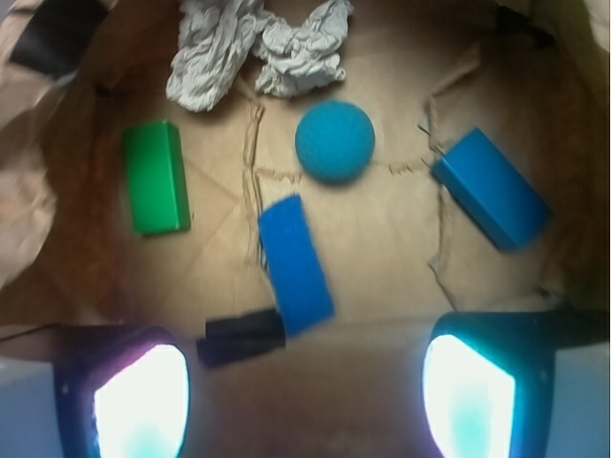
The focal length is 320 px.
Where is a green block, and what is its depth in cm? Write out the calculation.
Pixel: (156, 176)
Opposite edges: (149, 123), (163, 233)
Apparent size = √((163 - 149)² + (233 - 123)²) = 111 px
Real size ≈ 6.5 cm
Depth = focal length · real size / apparent size = 320 · 6.5 / 111 = 18.7 cm
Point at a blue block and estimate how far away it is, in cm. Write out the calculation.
Pixel: (490, 188)
Opposite edges: (452, 147), (533, 239)
Apparent size = √((533 - 452)² + (239 - 147)²) = 123 px
Real size ≈ 6.4 cm
Depth = focal length · real size / apparent size = 320 · 6.4 / 123 = 16.7 cm
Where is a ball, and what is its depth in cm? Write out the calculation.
Pixel: (333, 141)
Opposite edges: (335, 100), (335, 182)
Apparent size = 182 - 100 = 82 px
Real size ≈ 4.1 cm
Depth = focal length · real size / apparent size = 320 · 4.1 / 82 = 16.0 cm
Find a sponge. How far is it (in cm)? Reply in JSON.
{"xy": [296, 264], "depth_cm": 16.3}
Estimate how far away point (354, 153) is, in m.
0.154
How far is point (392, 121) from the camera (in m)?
0.178
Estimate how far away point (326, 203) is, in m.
0.185
